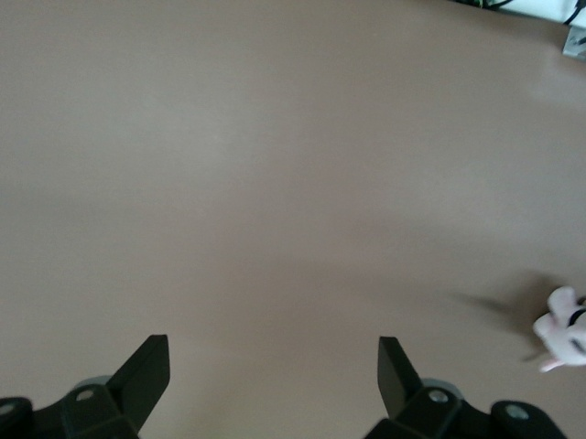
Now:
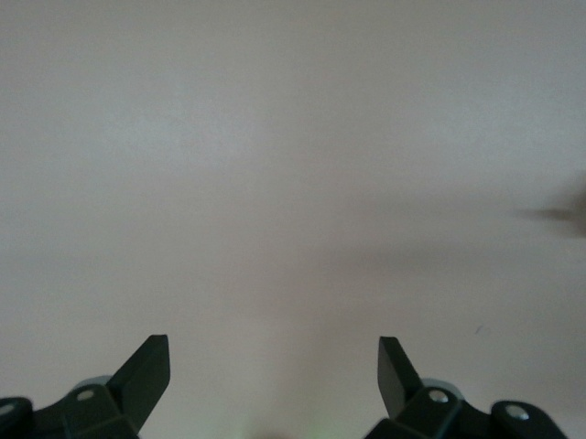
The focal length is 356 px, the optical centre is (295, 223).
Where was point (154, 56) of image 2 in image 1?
[134, 63]
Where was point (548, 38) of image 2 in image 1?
[515, 134]
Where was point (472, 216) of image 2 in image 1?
[411, 287]
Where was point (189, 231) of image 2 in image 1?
[132, 239]
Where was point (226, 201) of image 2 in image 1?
[174, 218]
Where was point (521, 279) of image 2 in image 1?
[447, 360]
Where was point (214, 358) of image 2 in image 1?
hidden
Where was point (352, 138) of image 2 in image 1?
[308, 185]
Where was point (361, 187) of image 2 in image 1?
[307, 234]
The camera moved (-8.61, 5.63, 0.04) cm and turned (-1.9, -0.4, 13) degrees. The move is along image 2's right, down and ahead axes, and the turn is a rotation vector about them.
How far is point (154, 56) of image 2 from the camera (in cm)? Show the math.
Same point in image 1: (134, 63)
Lens distortion: small
Without the rotation = (134, 63) rotated by (1.9, 0.4, -13) degrees = (101, 90)
Shift in x = 101 − 154 = -53 px
Pixels from centre = 101 − 295 = -194 px
Depth = (focal length × move right − pixels from centre × move ahead) / shift = (356 × (-8.61) − (-194) × 0.04) / (-53) = (-3065.16 − (-7.76)) / (-53) = -3057.4 / (-53) = 57.7 cm
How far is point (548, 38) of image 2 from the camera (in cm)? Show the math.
Same point in image 1: (515, 134)
Lens distortion: small
Without the rotation = (515, 134) rotated by (1.9, 0.4, -13) degrees = (493, 73)
Shift in x = 493 − 548 = -55 px
Pixels from centre = 493 − 295 = 198 px
Depth = (focal length × move right − pixels from centre × move ahead) / shift = (356 × (-8.61) − 198 × 0.04) / (-55) = (-3065.16 − 7.92) / (-55) = -3073.08 / (-55) = 55.9 cm
